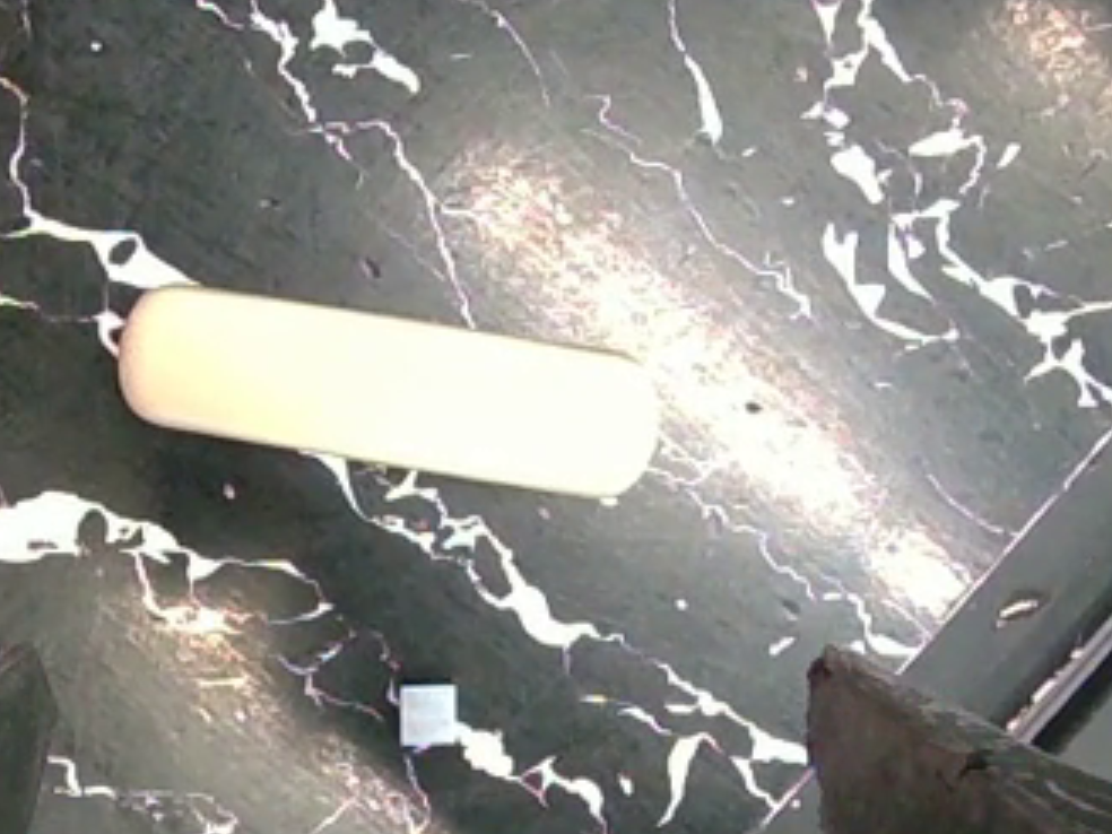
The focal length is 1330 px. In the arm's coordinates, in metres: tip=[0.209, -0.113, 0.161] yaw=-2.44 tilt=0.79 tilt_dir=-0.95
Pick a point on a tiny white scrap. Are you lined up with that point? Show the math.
Tiny white scrap: pixel (425, 713)
Where the gripper would land, going straight down: (374, 541)
Offset right in the image ~ 0.012 m
Offset up in the image ~ -0.040 m
Image right, in the arm's axes = (cos(yaw), sin(yaw)) = (cos(-2.44), sin(-2.44)) = (-0.764, -0.645)
Image up, in the arm's axes = (-sin(yaw), cos(yaw)) = (0.645, -0.764)
Move = offset right * image right + offset up * image up = 0.012 * (-0.764, -0.645) + (-0.040) * (0.645, -0.764) = (-0.035, 0.023) m
New position = tip + move = (0.209, -0.113) + (-0.035, 0.023) = (0.174, -0.090) m
Length of the move = sqrt((-0.035)**2 + 0.023**2) = 0.042 m
Lined up (within 0.02 m)? 0.042 >= 0.02, so no
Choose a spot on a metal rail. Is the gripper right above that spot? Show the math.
Metal rail: pixel (1110, 605)
Where the gripper would land, going straight down: (374, 541)
Offset right in the image ~ 0.185 m
Offset up in the image ~ -0.018 m
Image right, in the arm's axes = (cos(yaw), sin(yaw)) = (cos(-2.44), sin(-2.44)) = (-0.764, -0.645)
Image up, in the arm's axes = (-sin(yaw), cos(yaw)) = (0.645, -0.764)
Move = offset right * image right + offset up * image up = 0.185 * (-0.764, -0.645) + (-0.018) * (0.645, -0.764) = (-0.153, -0.106) m
New position = tip + move = (0.209, -0.113) + (-0.153, -0.106) = (0.056, -0.219) m
Length of the move = sqrt((-0.153)**2 + (-0.106)**2) = 0.186 m
Lined up (within 0.02 m)? 0.186 >= 0.02, so no
